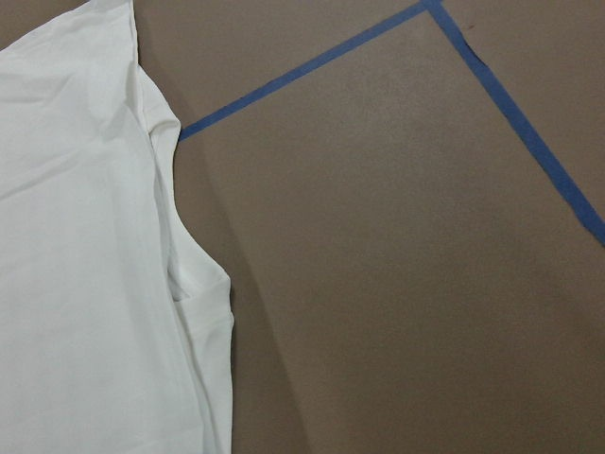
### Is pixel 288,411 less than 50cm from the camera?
yes

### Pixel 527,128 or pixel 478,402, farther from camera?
Farther: pixel 527,128

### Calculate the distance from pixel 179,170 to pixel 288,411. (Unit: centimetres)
Straight line: 19.2cm.

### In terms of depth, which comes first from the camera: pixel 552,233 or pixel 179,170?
Pixel 552,233 is in front.

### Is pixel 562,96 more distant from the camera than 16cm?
yes

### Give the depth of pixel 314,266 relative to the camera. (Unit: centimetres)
Somewhere near 27.4cm.

